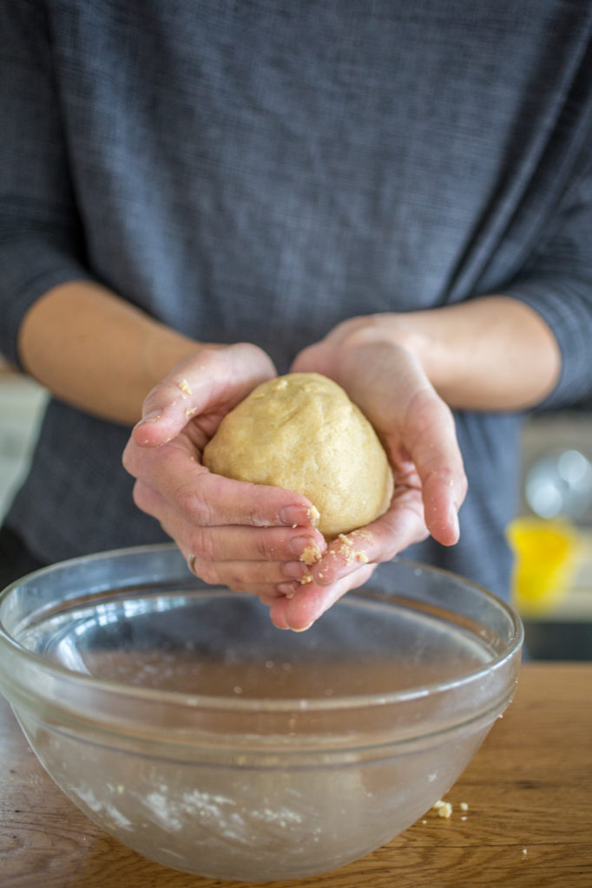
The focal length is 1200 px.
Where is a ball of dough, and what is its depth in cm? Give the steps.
Location: (306, 449)
Edges: (232, 410), (391, 495)
Size in pixels = sqrt((391 - 232)^2 + (495 - 410)^2) = 180 px
Real size: about 9.5 cm
Distance from the camera = focal length * real size / size in pixels = 1200 * 9.5 / 180 = 63.3 cm
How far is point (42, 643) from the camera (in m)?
0.600
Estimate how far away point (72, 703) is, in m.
0.491
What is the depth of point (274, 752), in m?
0.476
